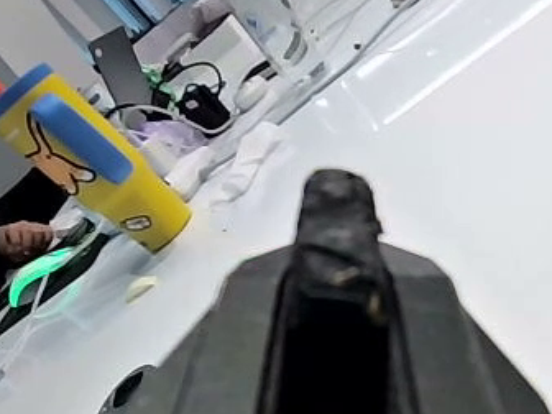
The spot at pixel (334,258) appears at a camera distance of 7 cm.
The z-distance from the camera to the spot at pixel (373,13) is 69 cm.
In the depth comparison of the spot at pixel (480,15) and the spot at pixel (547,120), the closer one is the spot at pixel (547,120).
